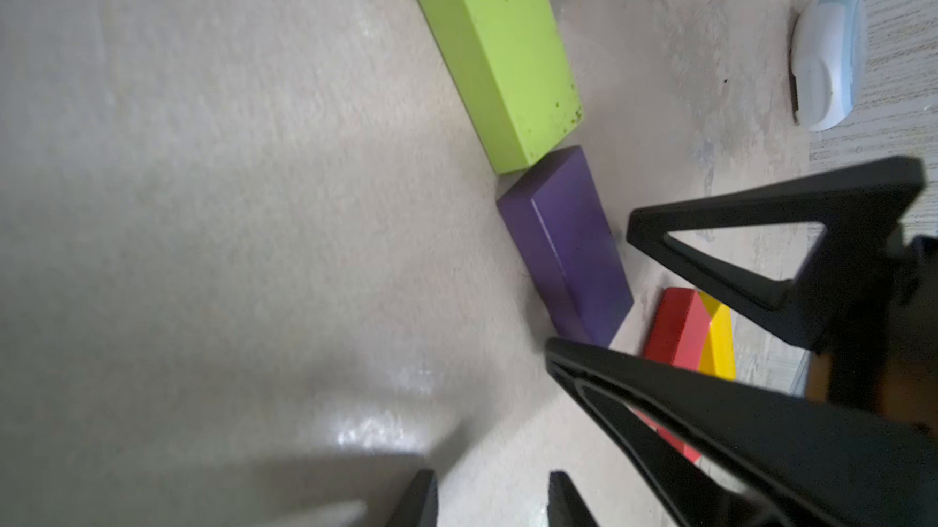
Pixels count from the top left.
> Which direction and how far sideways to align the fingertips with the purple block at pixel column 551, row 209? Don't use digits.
Right by fifteen millimetres.
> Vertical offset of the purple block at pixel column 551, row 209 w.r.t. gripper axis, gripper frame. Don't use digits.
Up by sixty millimetres.
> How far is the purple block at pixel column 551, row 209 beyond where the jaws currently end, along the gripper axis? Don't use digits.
Thirty-nine millimetres.
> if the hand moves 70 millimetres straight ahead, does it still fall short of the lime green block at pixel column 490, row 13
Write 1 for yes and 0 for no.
0
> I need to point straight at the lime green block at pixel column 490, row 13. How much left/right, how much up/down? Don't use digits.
Left by two millimetres, up by one hundred three millimetres.
